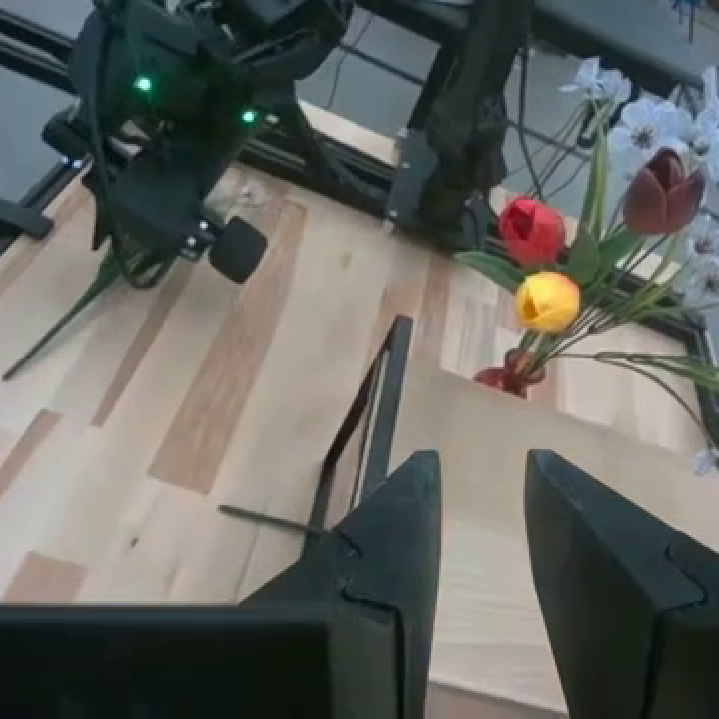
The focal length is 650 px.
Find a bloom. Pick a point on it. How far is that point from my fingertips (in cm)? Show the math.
Where the fingertips would meet: pixel (483, 473), depth ≈ 10.9 cm
Bloom: pixel (550, 290), depth ≈ 32.5 cm
Ahead = object depth − fingertip depth = 32.5 − 10.9 = 21.6 cm
Right of the fingertips ≈ 5.4 cm
Down from the fingertips ≈ -5.5 cm
Total distance = √(ahead² + right² + down²) = √(21.6² + 5.4² + (-5.5)²) = 22.9 cm
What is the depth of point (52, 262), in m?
0.551
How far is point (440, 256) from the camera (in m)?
0.759
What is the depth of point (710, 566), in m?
0.066
